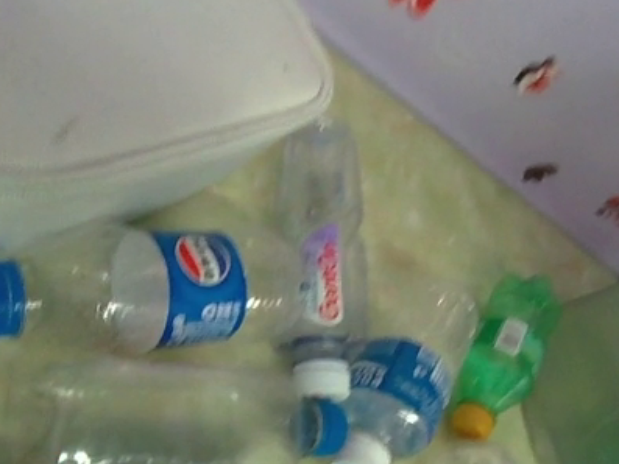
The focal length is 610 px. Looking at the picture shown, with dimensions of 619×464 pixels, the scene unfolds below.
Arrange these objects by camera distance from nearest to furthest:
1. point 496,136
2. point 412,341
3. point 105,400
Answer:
1. point 105,400
2. point 412,341
3. point 496,136

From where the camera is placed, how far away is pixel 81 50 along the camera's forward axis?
0.794 ft

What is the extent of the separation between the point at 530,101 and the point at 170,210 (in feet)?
1.329

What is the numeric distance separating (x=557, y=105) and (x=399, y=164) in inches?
7.59

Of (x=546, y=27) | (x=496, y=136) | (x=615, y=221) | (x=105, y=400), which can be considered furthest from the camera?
(x=615, y=221)

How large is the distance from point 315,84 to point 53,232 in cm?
15.3

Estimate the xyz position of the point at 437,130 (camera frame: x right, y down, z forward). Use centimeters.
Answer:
(12.7, -10.1, 60.7)

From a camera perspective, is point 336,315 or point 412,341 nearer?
point 336,315

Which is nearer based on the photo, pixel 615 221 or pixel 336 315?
pixel 336 315

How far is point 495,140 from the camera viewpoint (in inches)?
25.64

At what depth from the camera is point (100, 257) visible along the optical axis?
0.264m

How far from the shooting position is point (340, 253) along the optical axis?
359 millimetres

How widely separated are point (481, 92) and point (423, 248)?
18.7cm

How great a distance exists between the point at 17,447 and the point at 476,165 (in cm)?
50.6

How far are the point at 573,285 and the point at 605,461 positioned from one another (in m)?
0.269

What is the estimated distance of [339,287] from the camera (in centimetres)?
34.7

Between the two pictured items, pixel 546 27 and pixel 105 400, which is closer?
pixel 105 400

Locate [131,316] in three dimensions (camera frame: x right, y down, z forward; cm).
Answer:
(-7.4, 3.6, 26.3)

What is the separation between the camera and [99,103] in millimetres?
239

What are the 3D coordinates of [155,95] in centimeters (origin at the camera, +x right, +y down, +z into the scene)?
(-6.2, -5.5, 25.8)

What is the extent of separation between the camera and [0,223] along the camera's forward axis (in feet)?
0.769

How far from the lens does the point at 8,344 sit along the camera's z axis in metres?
0.273

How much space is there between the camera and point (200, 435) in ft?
0.838
